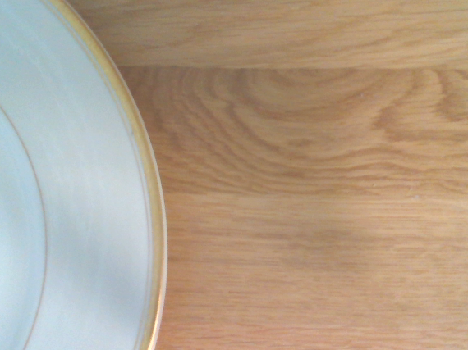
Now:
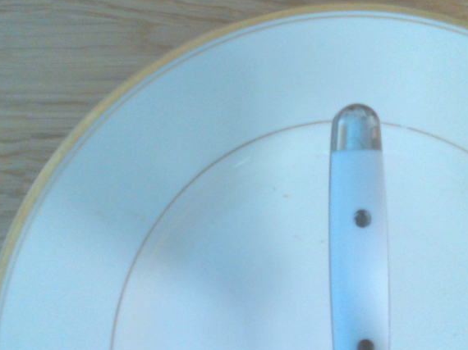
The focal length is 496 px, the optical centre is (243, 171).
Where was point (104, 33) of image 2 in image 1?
out of view
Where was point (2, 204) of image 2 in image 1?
out of view
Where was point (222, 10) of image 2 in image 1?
out of view
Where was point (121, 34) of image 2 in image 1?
out of view
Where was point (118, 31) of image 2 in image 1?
out of view
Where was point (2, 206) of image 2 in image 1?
out of view
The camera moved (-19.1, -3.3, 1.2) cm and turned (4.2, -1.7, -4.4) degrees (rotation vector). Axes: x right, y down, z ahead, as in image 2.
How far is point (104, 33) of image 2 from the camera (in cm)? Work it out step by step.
Match in image 1: out of view, so can't triangulate
Depth by eye ≈ 18.9 cm
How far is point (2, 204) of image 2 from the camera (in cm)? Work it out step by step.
Match in image 1: out of view, so can't triangulate
Depth by eye ≈ 18.3 cm
